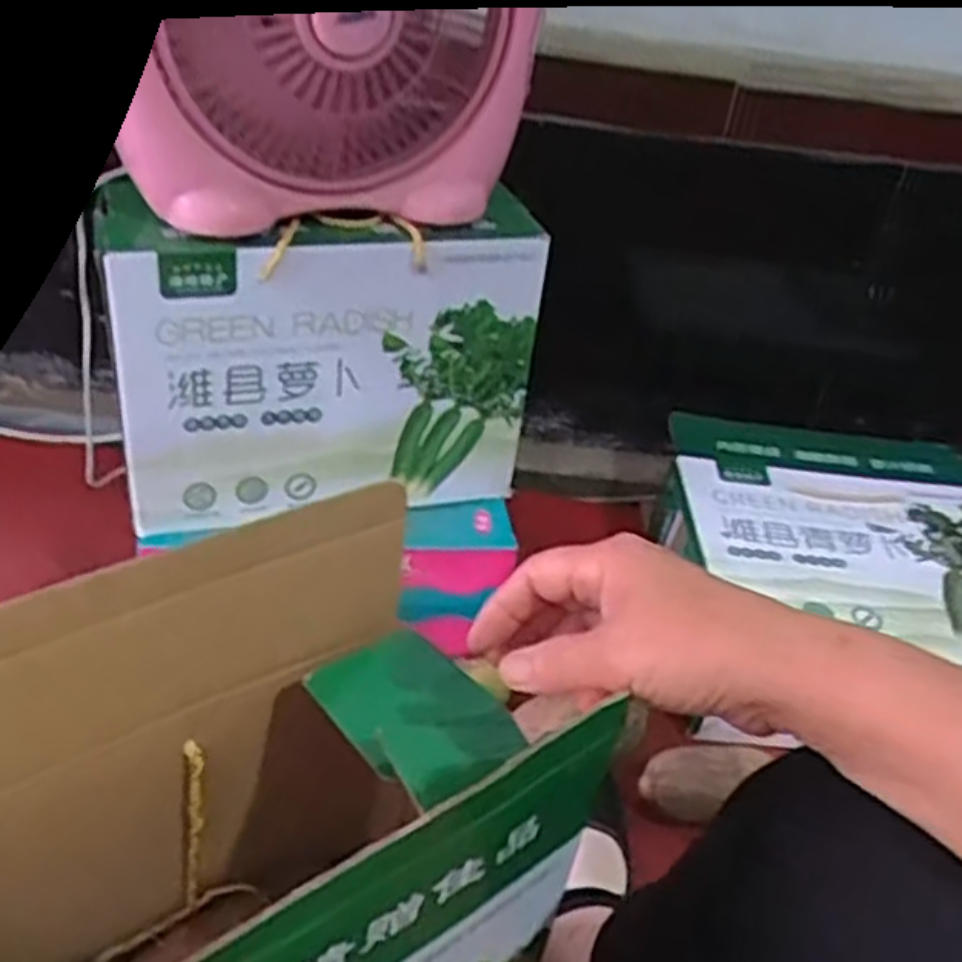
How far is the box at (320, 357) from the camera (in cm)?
87.4
